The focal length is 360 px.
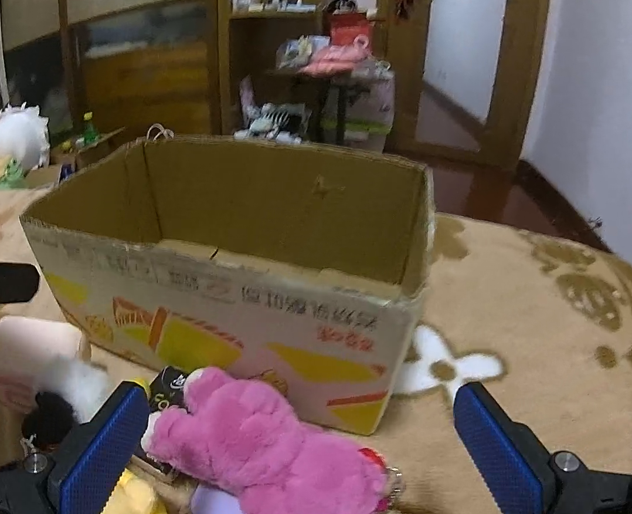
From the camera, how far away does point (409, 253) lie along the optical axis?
266mm

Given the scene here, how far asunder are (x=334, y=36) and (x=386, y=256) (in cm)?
152.4

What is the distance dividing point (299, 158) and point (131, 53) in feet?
4.645

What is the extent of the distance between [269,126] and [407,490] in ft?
4.157

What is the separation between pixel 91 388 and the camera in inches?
5.80

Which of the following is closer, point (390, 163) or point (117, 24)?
point (390, 163)

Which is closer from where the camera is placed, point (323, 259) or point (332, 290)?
point (332, 290)

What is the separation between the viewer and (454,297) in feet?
0.963

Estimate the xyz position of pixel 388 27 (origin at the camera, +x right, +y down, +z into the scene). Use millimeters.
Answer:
(364, -1135, 1502)

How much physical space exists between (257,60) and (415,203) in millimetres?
1350

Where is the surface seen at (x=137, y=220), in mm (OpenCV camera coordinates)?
(-163, -35, 303)

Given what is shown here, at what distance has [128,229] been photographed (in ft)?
0.958

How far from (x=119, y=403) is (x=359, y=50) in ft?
3.889

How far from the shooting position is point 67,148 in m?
1.037

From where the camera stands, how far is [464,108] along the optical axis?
5.806 ft

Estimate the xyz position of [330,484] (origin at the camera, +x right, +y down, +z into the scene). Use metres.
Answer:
(0.007, 0.093, 0.128)

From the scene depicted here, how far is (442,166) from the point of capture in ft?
6.061

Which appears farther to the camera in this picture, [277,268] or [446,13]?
[446,13]

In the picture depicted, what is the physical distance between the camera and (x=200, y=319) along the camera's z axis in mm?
167

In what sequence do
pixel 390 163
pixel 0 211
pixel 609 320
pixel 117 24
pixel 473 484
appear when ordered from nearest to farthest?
pixel 473 484
pixel 390 163
pixel 609 320
pixel 0 211
pixel 117 24

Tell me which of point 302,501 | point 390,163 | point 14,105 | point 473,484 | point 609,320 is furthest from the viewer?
point 14,105

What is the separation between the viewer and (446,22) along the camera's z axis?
1.498 meters

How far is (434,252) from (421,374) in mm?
149
